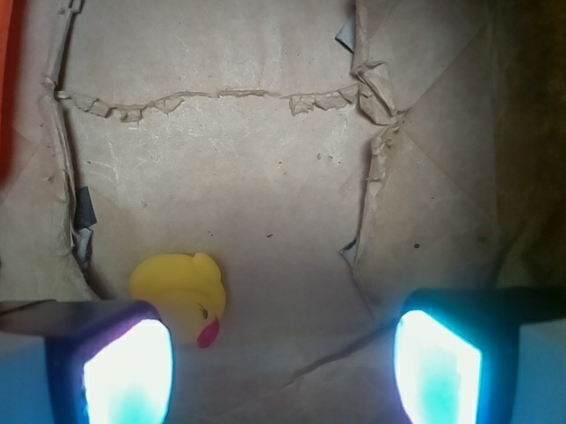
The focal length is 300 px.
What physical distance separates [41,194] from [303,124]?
0.10 meters

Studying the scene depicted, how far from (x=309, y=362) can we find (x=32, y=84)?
5.67 inches

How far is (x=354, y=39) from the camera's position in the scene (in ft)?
0.34

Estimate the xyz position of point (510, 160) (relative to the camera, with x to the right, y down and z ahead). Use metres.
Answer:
(0.086, -0.020, 0.109)

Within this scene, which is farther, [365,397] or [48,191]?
[365,397]

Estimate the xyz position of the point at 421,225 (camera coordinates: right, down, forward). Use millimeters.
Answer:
(53, 5, 115)

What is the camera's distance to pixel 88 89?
9.5 centimetres

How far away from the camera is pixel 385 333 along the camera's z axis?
11.8 centimetres

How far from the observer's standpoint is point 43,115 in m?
0.09

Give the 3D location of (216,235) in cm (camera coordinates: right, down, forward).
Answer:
(-2.4, 0.8, 10.8)

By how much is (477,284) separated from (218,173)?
0.365 feet

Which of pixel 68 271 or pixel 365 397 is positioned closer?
pixel 68 271

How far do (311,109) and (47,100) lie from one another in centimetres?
9.2

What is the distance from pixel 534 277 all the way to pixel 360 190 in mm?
69

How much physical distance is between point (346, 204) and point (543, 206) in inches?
2.82

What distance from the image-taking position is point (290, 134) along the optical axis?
0.11 metres

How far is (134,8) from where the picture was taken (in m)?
0.09

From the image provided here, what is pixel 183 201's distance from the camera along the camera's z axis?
10.5cm

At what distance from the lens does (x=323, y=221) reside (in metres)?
0.11

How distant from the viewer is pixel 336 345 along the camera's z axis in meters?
0.12
